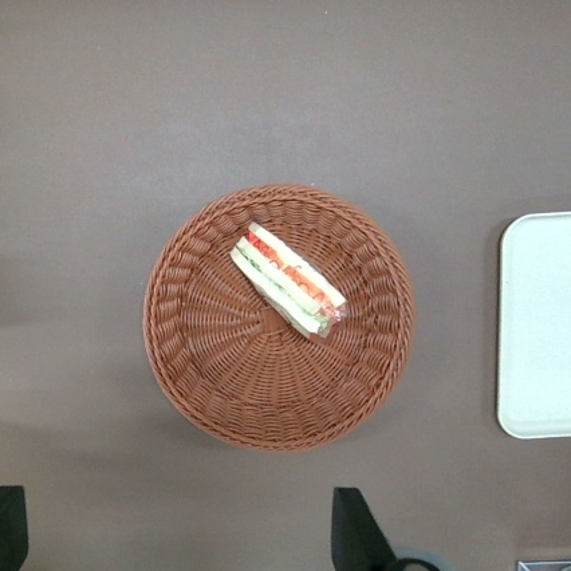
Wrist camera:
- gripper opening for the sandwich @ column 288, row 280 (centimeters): 5
